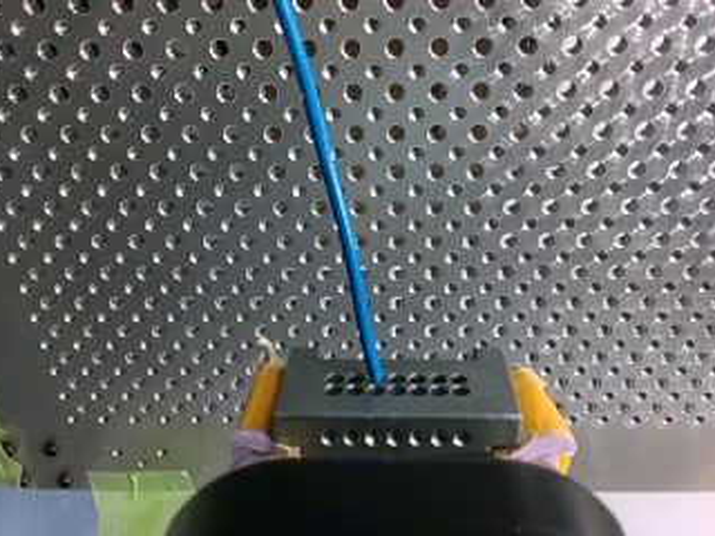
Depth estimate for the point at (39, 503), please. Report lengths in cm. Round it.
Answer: 47 cm.
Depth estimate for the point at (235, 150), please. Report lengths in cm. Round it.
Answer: 33 cm.
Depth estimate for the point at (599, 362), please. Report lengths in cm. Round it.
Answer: 38 cm.
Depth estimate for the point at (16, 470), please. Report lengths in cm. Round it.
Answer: 46 cm.
